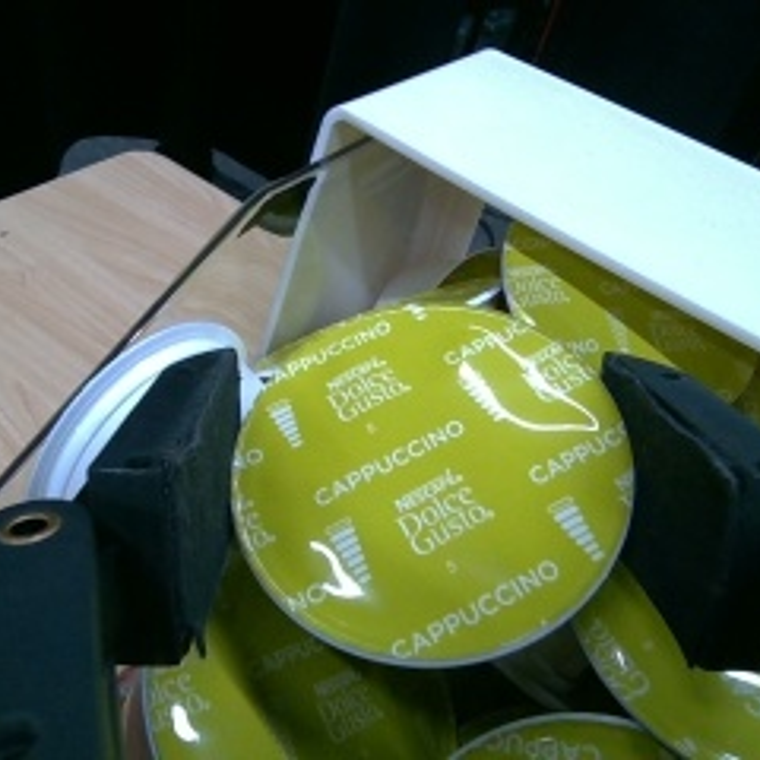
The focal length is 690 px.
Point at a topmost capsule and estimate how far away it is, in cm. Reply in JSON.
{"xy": [435, 476], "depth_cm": 8.6}
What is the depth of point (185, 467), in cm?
7.3
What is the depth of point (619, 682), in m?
0.085
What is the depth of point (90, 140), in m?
1.425
